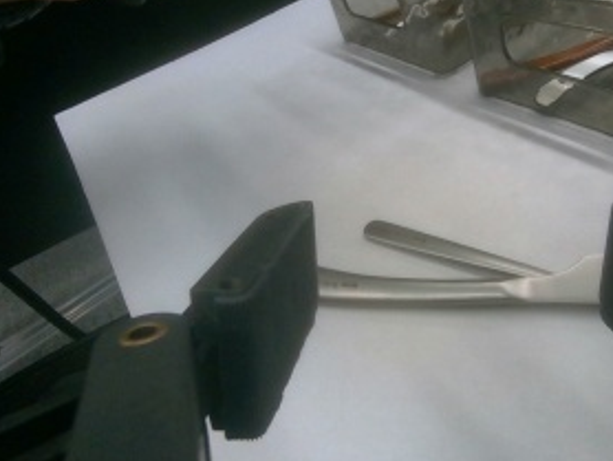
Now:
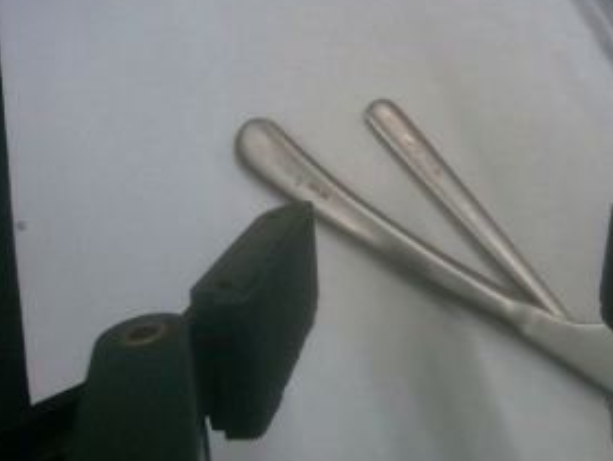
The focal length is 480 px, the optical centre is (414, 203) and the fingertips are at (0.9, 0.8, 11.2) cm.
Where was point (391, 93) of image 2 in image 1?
[375, 216]
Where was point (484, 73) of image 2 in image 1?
[431, 178]
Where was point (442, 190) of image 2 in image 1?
[430, 248]
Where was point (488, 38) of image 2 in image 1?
[425, 159]
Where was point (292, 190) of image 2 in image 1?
[332, 294]
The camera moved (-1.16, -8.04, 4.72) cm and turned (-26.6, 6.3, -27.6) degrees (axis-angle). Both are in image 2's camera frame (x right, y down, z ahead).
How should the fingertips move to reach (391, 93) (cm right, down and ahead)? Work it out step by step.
Match in image 1: (375, 216)
Lens distortion: small
Without the rotation = (375, 216) rotated by (26.6, -6.3, 27.6) degrees = (371, -51)
Parallax in y = -51 − 93 = -144 px
Pixels from centre = -51 − 203 = -254 px
Depth = (focal length × move down − pixels from centre × move ahead) / parallax = (480 × (-8.04) − (-254) × 4.72) / (-144) = (-3859.2 − (-1198.88)) / (-144) = -2660.32 / (-144) = 18.5 cm
Right of the camera = (x − centre x) × depth / focal length = (391 − 414) × 18.5 / 480 = -0.9 cm
Down from the camera = (y − centre y) × depth / focal length = (93 − 203) × 18.5 / 480 = -4.2 cm
Offset = (right, down, depth) − fingertips = (-0.9, -4.2, 18.5) − (0.9, 0.8, 11.2) = (-1.8, -5.0, 7.3) cm
Would closing now pinch that exact spot? no
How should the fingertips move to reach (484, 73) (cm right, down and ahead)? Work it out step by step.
Match in image 1: (431, 178)
Lens distortion: small
Without the rotation = (431, 178) rotated by (26.6, -6.3, 27.6) degrees = (448, -60)
Parallax in y = -60 − 73 = -133 px
Pixels from centre = -60 − 203 = -263 px
Depth = (focal length × move down − pixels from centre × move ahead) / parallax = (480 × (-8.04) − (-263) × 4.72) / (-133) = (-3859.2 − (-1241.36)) / (-133) = -2617.84 / (-133) = 19.7 cm
Right of the camera = (x − centre x) × depth / focal length = (484 − 414) × 19.7 / 480 = 2.9 cm
Down from the camera = (y − centre y) × depth / focal length = (73 − 203) × 19.7 / 480 = -5.3 cm
Offset = (right, down, depth) − fingertips = (2.9, -5.3, 19.7) − (0.9, 0.8, 11.2) = (2.0, -6.1, 8.5) cm
Would closing now pinch that exact spot? no
